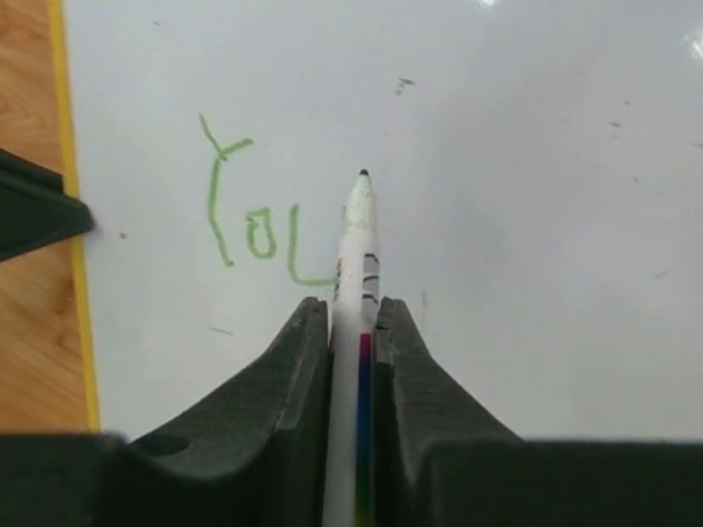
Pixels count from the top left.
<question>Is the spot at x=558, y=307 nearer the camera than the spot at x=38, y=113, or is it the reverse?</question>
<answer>the spot at x=558, y=307</answer>
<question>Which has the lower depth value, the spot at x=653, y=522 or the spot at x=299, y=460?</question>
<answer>the spot at x=653, y=522</answer>
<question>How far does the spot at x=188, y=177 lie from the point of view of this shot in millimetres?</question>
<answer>274 millimeters</answer>
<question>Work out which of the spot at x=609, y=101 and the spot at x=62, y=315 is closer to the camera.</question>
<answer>the spot at x=609, y=101</answer>
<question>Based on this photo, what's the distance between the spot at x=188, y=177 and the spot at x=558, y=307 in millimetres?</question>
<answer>149 millimeters</answer>
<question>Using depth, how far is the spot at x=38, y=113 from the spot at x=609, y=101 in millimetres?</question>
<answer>450 millimeters</answer>
